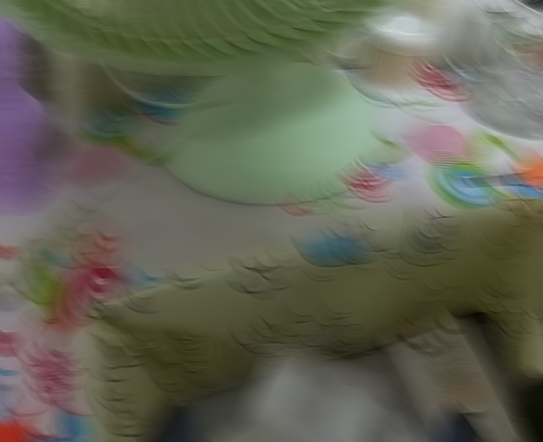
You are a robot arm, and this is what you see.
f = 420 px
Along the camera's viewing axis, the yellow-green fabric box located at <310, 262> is 13.9 centimetres out.
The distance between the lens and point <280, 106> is 30.4 centimetres.
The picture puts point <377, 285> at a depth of 15.5 centimetres.
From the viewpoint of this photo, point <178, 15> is 14.9 centimetres away.
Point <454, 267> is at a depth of 16.0 centimetres.
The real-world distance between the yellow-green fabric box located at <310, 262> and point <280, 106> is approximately 19.3 centimetres.
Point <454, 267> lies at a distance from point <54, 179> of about 31.4 centimetres.
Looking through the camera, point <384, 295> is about 16.2 centimetres away.
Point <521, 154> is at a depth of 31.5 centimetres.
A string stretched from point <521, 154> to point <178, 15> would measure 30.3 centimetres.
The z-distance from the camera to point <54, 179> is 32.3 centimetres.
